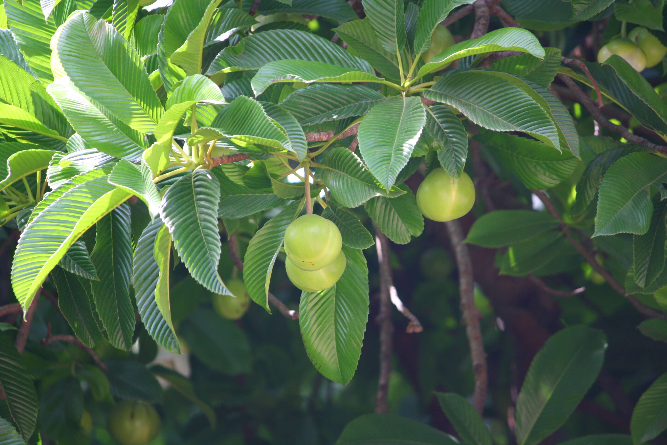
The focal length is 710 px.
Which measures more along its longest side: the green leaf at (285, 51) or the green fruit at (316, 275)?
The green leaf.
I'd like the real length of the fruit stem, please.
Roughly 0.079 m.
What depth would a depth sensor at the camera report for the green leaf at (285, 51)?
Roughly 1.052 m.
